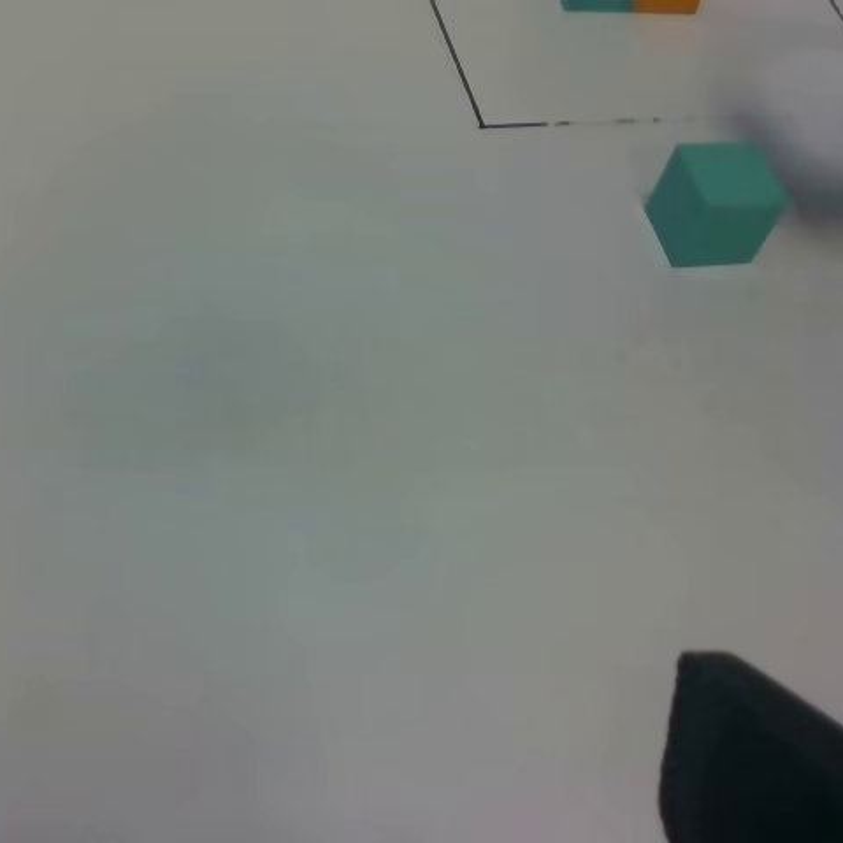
To center on the teal cube at [713, 204], the arm must translate right.
Counting only the direction the gripper points, the teal cube at [713, 204] is ahead of the jaw tips by 36.6 cm.
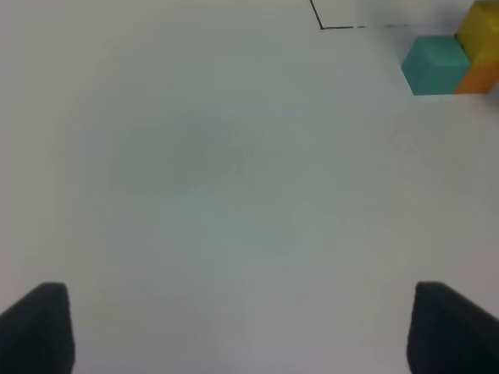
To center on the blocks at [435, 64], the arm must translate right.
Counting only the direction the gripper points, the blocks at [435, 64] is ahead of the jaw tips by 36.6 cm.
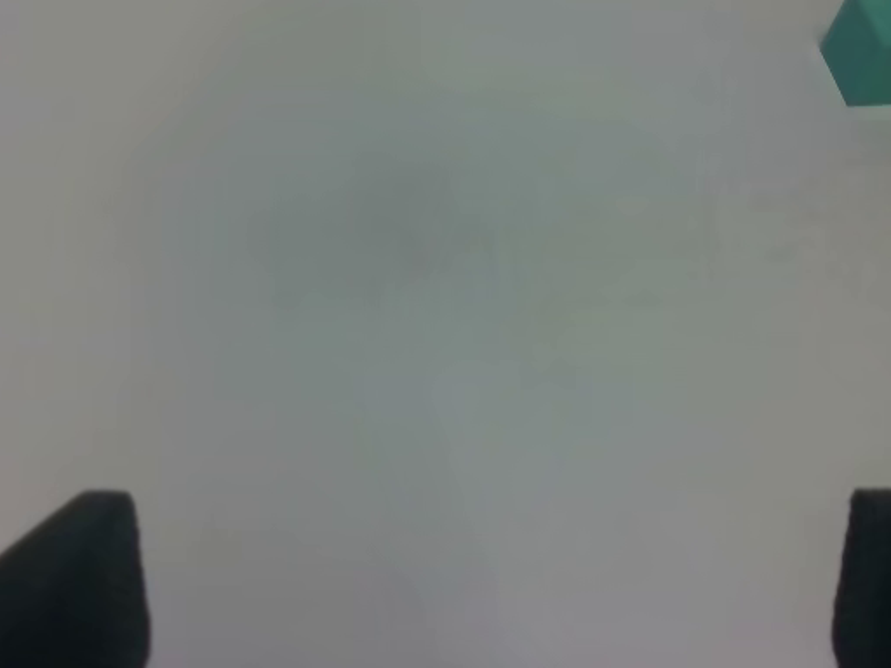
To center on the teal block at [886, 42], the arm must translate right.
Counting only the direction the gripper points, the teal block at [886, 42] is ahead of the jaw tips by 36.6 cm.
